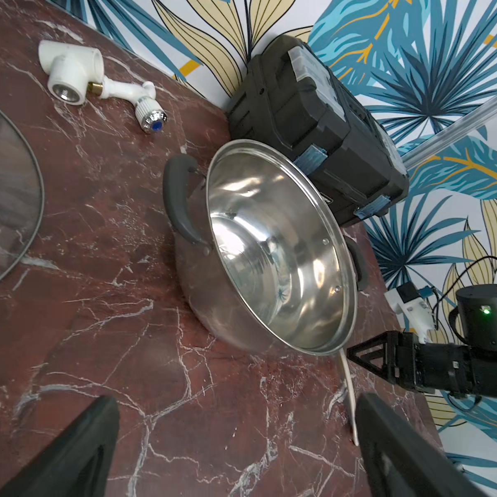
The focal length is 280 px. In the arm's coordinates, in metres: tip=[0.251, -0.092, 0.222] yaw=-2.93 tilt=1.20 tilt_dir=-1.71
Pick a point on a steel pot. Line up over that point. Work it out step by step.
Steel pot: at (271, 283)
Going straight down, the gripper lands at: (67, 430)
Offset right in the picture ~ 0.243 m
Offset up in the picture ~ 0.198 m
Picture right, in the arm's axes = (cos(yaw), sin(yaw)) = (cos(-2.93), sin(-2.93)) = (-0.978, -0.210)
Picture up, in the arm's axes = (-sin(yaw), cos(yaw)) = (0.210, -0.978)
Move = offset right * picture right + offset up * picture up = 0.243 * (-0.978, -0.210) + 0.198 * (0.210, -0.978) = (-0.196, -0.245) m
Goal = tip + move = (0.251, -0.092) + (-0.196, -0.245) = (0.055, -0.337) m
Distance to move = sqrt((-0.196)**2 + (-0.245)**2) = 0.314 m
Lined up before moving (within 0.02 m)? 0.314 >= 0.02, so no
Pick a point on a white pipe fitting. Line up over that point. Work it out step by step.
White pipe fitting: at (73, 64)
Going straight down, the gripper lands at: (67, 430)
Offset right in the picture ~ -0.110 m, ignoring height (the point only appears right of the landing spot because of the viewpoint)
Offset up in the picture ~ 0.326 m
Picture right, in the arm's axes = (cos(yaw), sin(yaw)) = (cos(-2.93), sin(-2.93)) = (-0.978, -0.210)
Picture up, in the arm's axes = (-sin(yaw), cos(yaw)) = (0.210, -0.978)
Move = offset right * picture right + offset up * picture up = -0.110 * (-0.978, -0.210) + 0.326 * (0.210, -0.978) = (0.176, -0.296) m
Goal = tip + move = (0.251, -0.092) + (0.176, -0.296) = (0.427, -0.388) m
Distance to move = sqrt(0.176**2 + (-0.296)**2) = 0.344 m
Lined up before moving (within 0.02 m)? 0.344 >= 0.02, so no
